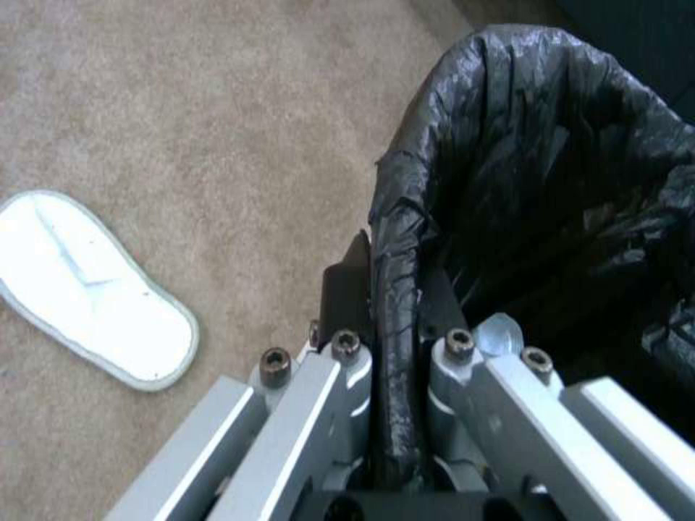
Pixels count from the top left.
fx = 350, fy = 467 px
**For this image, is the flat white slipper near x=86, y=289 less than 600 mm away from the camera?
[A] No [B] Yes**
[B] Yes

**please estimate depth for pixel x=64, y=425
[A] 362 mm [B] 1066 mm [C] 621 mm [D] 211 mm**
[A] 362 mm

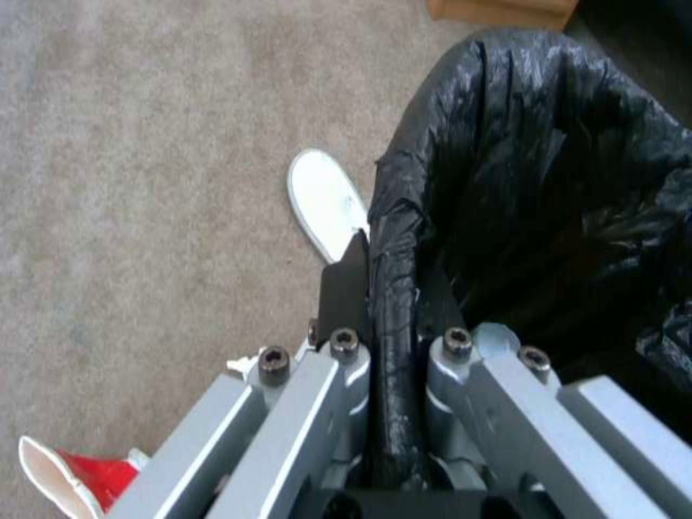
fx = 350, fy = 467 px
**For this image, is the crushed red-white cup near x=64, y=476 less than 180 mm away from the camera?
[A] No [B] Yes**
[A] No

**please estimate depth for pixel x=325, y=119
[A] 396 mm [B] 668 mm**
[B] 668 mm

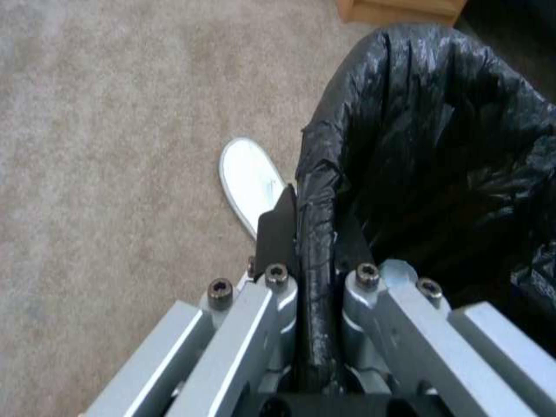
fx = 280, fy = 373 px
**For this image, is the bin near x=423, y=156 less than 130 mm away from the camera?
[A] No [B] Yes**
[A] No

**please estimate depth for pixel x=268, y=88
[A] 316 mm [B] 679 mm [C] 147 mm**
[B] 679 mm

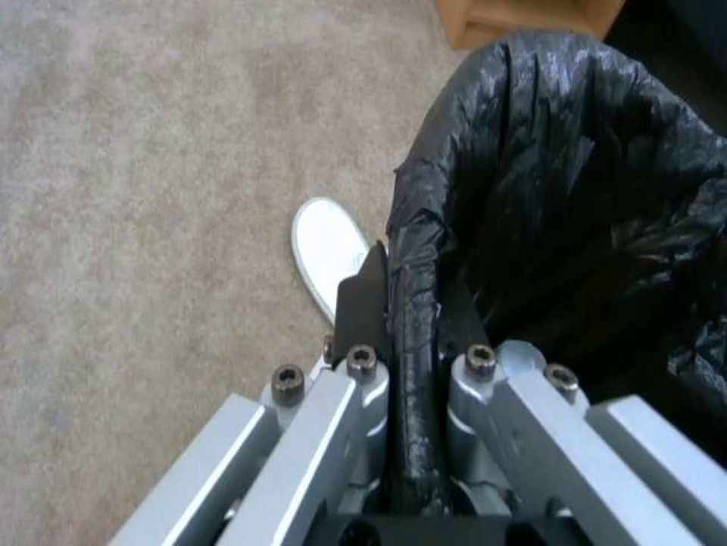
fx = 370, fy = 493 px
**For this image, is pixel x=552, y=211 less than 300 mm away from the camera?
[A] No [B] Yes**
[B] Yes

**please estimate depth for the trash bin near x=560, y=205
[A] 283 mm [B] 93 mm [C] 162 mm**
[C] 162 mm

